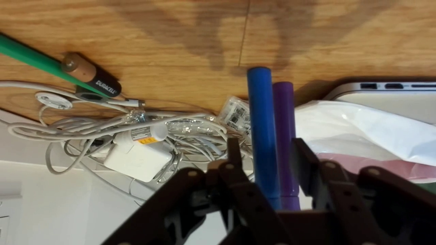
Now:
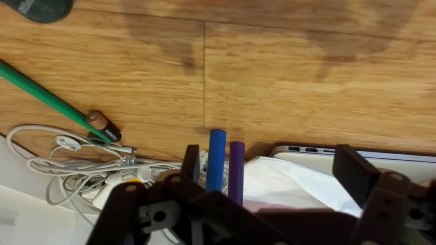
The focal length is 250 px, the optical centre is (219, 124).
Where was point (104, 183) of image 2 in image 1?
[112, 143]
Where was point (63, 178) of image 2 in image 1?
[63, 141]
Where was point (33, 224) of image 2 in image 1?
[43, 191]
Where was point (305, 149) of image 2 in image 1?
[385, 85]
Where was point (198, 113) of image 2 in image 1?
[232, 43]
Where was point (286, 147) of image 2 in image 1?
[358, 84]
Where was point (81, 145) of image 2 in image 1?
[72, 102]
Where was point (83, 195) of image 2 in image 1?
[93, 155]
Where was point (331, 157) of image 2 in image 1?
[421, 94]
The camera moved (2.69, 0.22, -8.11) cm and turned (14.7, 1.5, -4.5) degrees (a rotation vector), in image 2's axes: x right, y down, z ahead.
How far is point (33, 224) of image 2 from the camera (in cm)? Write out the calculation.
In image 1: (43, 191)
Lens distortion: small
With the camera's turn undone = (43, 191) rotated by (-14.7, -1.5, 4.5) degrees = (6, 252)
Shift in y = 252 - 224 = 28 px
Pixels from centre = 252 - 124 = 128 px
Depth = (focal length * move down - pixels from centre * move ahead) / shift = (250 * 0.22 - 128 * (-8.11)) / 28 = (55 - (-1038.08)) / 28 = 1093.08 / 28 = 39.0 cm
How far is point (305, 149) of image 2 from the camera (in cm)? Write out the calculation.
In image 1: (385, 85)
Lens distortion: small
With the camera's turn undone = (385, 85) rotated by (-14.7, -1.5, 4.5) degrees = (376, 162)
Shift in x = 376 - 305 = 71 px
Pixels from centre = 376 - 219 = 157 px
Depth = (focal length * move right - pixels from centre * move ahead) / shift = (250 * 2.69 - 157 * (-8.11)) / 71 = (672.5 - (-1273.27)) / 71 = 1945.77 / 71 = 27.4 cm
